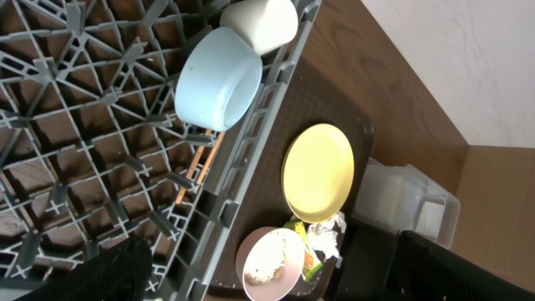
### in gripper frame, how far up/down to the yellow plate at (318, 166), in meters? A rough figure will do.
It's 0.18 m down in the gripper's frame.

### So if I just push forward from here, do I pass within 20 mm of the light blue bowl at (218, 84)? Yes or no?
no

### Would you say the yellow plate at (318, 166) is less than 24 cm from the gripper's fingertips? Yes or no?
no

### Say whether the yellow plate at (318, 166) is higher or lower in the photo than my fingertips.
The yellow plate at (318, 166) is higher in the photo.

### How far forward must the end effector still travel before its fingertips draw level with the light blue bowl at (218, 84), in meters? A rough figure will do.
Estimated 0.19 m.

